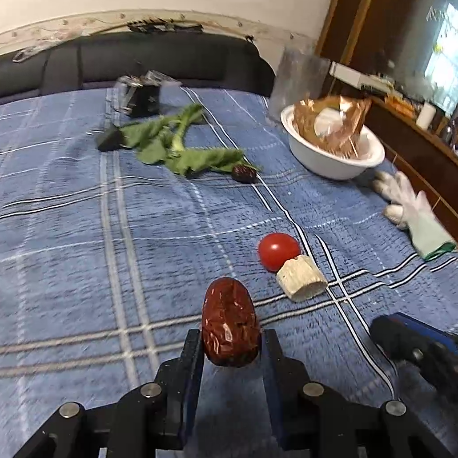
The breadth of the white chunk seen at (301, 280) is about three centimetres.
From the lens, the white bowl is about thirty-one centimetres away.
In terms of distance to the camera, between the wrinkled red date and the white chunk seen at (301, 280) the larger belongs to the white chunk.
